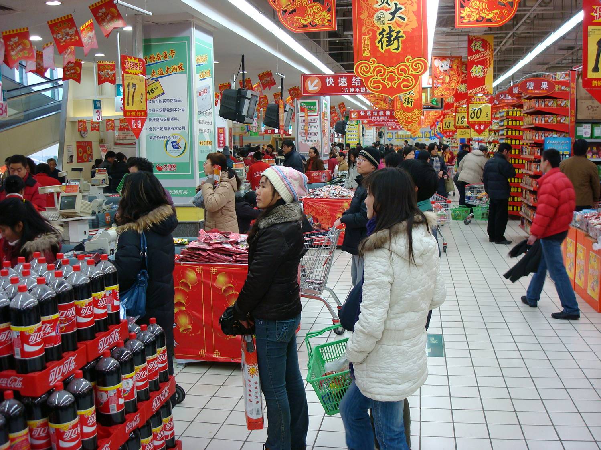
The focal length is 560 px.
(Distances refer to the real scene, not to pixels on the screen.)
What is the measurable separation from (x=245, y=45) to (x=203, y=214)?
4.40m

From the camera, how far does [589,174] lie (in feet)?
24.2

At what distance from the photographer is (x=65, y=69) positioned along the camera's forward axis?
9.86m

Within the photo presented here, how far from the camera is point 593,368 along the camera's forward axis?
454 cm

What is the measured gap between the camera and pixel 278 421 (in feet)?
9.77

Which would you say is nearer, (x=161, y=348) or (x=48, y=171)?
(x=161, y=348)

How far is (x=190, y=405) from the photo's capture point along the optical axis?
13.1 ft

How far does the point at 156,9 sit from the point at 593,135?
6833mm

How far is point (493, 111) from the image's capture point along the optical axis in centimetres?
1952

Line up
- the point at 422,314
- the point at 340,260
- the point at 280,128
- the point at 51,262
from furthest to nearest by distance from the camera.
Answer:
the point at 280,128 → the point at 340,260 → the point at 51,262 → the point at 422,314

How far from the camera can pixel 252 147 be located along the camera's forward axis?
2139 centimetres

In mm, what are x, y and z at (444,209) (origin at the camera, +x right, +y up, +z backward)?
(2558, 274, -9906)

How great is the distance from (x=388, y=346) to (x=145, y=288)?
157 cm

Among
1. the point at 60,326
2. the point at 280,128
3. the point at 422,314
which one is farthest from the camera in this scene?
the point at 280,128

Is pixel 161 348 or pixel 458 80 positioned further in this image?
pixel 458 80

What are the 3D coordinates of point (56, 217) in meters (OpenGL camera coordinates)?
(-2.56, 0.08, -5.84)

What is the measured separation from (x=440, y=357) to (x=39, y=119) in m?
16.0

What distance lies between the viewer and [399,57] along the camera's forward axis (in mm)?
6023

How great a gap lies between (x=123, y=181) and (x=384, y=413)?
2.35 metres

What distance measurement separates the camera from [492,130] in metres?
16.2

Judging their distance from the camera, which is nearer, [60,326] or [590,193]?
[60,326]

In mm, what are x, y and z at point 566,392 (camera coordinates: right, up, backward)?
(1962, -1237, -4109)

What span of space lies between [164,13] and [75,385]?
6.49m
